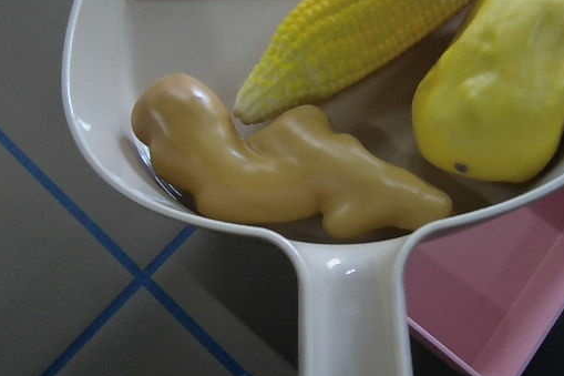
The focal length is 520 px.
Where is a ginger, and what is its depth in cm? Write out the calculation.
Location: (296, 171)
Edges: (133, 130), (450, 208)
Size in pixels = sqrt((450 - 133)^2 + (208 - 130)^2) = 326 px
True size: about 12.4 cm
Distance = focal length * true size / size in pixels = 520 * 12.4 / 326 = 19.8 cm
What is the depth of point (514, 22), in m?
0.192
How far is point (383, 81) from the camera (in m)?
0.227
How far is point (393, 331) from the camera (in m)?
0.130
